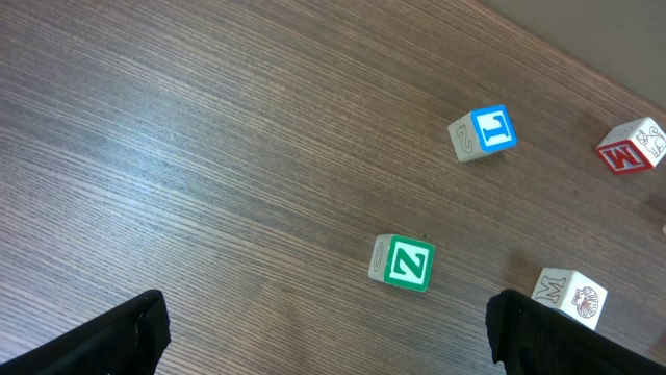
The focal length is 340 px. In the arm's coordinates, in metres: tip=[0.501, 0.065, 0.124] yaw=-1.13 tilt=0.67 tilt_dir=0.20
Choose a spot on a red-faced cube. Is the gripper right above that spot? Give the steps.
Red-faced cube: at (630, 150)
Going straight down, the gripper lands at: (295, 277)
Gap right in the image ≈ 0.262 m
Gap up in the image ≈ 0.098 m
Image right, in the arm's axes = (cos(yaw), sin(yaw)) = (cos(-1.13), sin(-1.13)) = (0.427, -0.904)
Image up, in the arm's axes = (-sin(yaw), cos(yaw)) = (0.904, 0.427)
Move = gap right · image right + gap up · image up = 0.262 · (0.427, -0.904) + 0.098 · (0.904, 0.427) = (0.200, -0.195) m
Goal = tip + move = (0.501, 0.065) + (0.200, -0.195) = (0.701, -0.130) m
Distance to move = √(0.200² + (-0.195)²) = 0.279 m
Lined up (within 0.02 m)? 0.279 ≥ 0.02, so no
